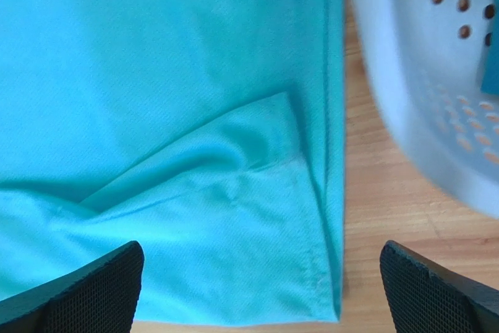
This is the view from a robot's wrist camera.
Is the cloth at pixel 109,109 left or right of the gripper, and by how much? No need to be exact. 88 mm to the left.
